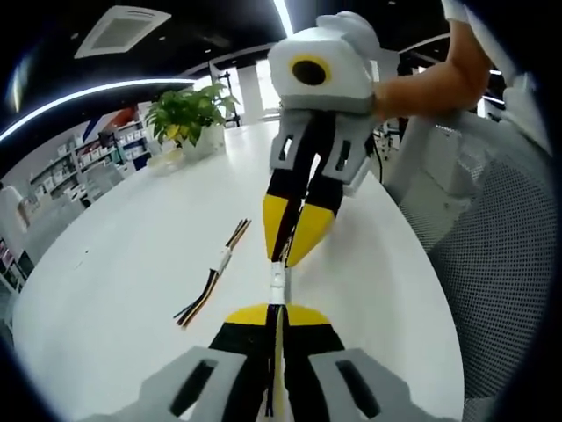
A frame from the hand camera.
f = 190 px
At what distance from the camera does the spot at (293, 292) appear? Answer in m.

0.154 m

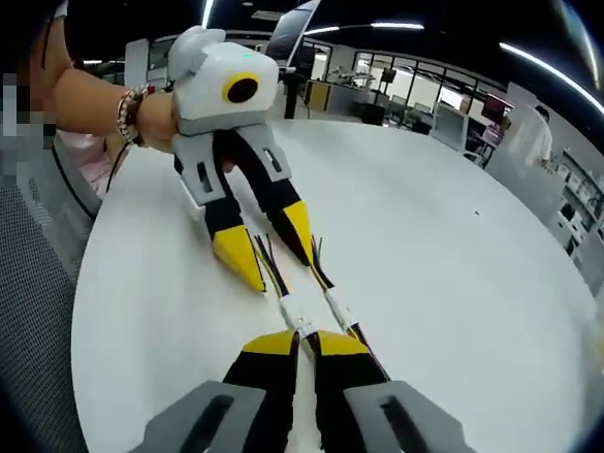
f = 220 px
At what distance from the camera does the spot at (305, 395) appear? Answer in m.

0.104 m

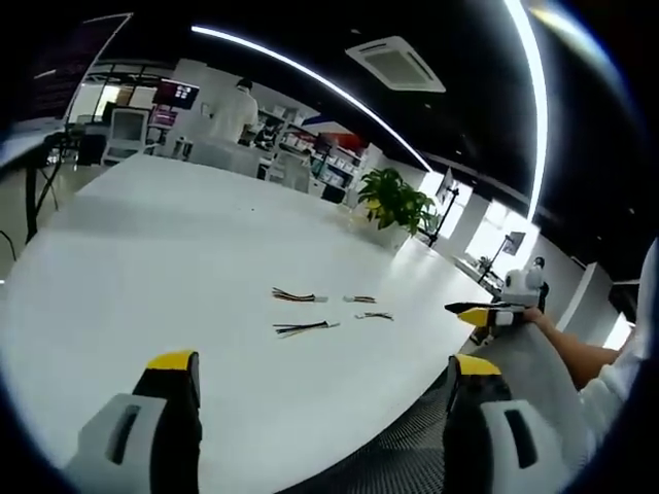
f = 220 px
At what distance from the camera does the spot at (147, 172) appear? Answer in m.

0.498 m

